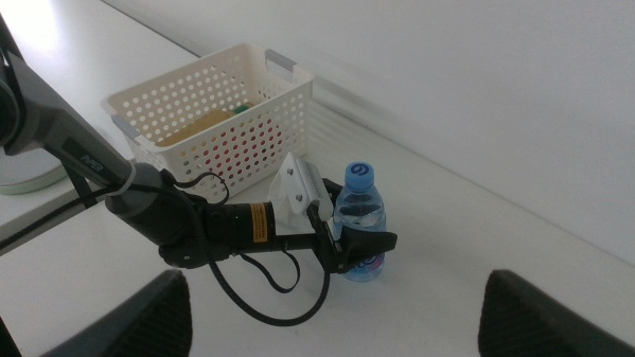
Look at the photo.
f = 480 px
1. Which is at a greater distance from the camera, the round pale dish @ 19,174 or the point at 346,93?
the point at 346,93
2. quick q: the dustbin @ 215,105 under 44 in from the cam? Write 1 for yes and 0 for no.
1
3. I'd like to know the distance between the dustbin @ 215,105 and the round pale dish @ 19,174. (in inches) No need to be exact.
13 in
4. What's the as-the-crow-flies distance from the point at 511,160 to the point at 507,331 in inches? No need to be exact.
25 in
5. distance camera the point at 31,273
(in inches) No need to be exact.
25 in
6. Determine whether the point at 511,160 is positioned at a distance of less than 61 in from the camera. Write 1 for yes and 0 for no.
1
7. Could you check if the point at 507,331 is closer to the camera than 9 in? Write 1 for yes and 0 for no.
1
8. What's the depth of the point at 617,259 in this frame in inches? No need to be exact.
25 in
